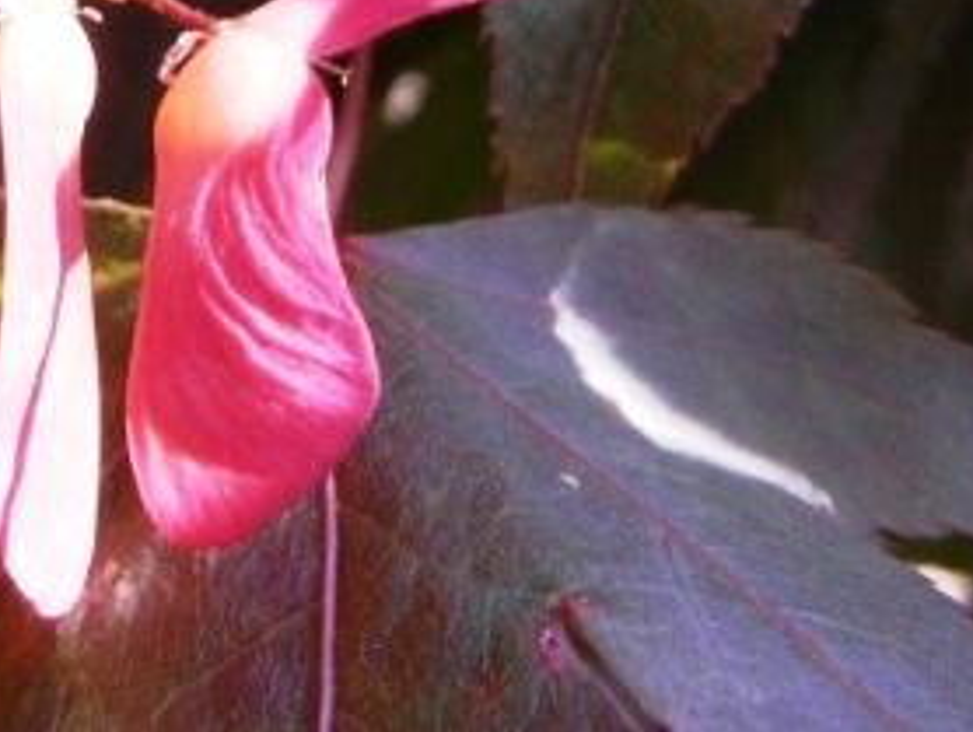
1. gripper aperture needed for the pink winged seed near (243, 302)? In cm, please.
0.7 cm, roughly.
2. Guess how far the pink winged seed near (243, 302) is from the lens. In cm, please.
10.6 cm.
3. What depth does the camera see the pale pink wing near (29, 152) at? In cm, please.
Estimated at 11.0 cm.
